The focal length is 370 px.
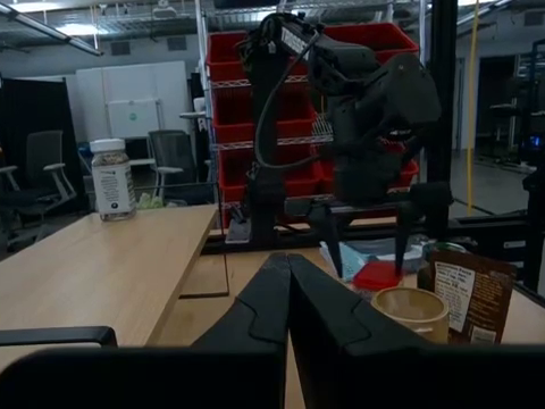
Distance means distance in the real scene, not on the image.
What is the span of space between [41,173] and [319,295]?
4.115 meters

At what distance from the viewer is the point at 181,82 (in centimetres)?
459.9

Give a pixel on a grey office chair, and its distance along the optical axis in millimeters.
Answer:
[165, 153], 3469 millimeters

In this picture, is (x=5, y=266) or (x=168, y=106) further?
(x=168, y=106)

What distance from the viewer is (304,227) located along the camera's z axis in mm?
851

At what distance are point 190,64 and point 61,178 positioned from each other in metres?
2.190

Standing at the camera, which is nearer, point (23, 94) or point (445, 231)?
point (445, 231)

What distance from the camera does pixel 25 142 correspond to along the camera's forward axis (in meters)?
3.450

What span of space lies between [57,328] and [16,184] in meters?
4.137

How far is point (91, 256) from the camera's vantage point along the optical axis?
35.2 centimetres

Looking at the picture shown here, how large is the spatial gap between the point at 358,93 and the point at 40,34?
5484 millimetres

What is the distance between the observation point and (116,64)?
4657 mm

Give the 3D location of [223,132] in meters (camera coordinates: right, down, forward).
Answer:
(-0.283, -0.408, 2.084)

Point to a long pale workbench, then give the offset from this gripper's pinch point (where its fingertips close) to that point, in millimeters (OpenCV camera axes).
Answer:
(41,273), offset (-211, 41, 205)

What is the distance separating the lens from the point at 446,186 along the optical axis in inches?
15.96

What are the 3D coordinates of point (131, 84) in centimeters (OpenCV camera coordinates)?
(-178.7, -151.0, 456.9)

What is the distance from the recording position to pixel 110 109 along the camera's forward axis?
181.14 inches

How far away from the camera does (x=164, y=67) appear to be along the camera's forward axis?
4.564 metres

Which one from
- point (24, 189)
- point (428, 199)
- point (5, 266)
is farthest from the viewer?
point (24, 189)
